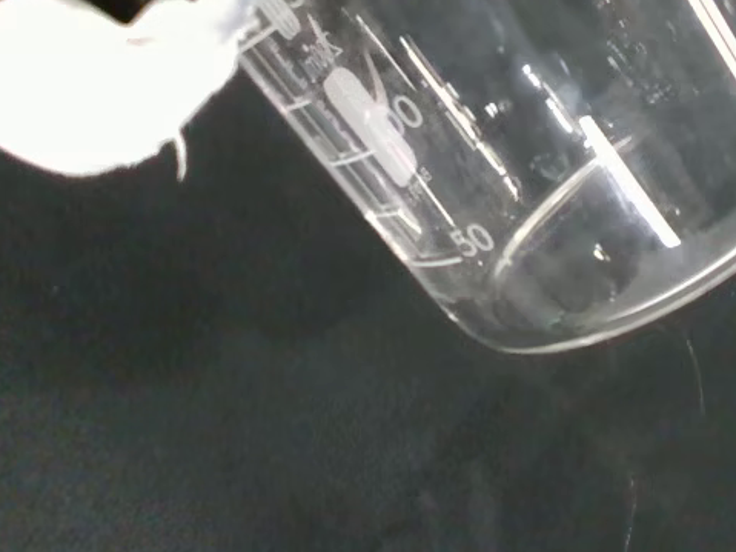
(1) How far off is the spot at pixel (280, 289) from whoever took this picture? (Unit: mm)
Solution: 275
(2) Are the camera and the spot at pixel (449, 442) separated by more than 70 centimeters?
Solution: No.
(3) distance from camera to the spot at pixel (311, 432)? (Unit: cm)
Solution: 28.0
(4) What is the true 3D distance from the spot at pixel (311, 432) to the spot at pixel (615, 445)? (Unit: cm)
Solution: 10.6
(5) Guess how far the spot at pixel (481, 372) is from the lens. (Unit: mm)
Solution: 297
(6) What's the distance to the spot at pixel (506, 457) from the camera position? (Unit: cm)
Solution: 30.1
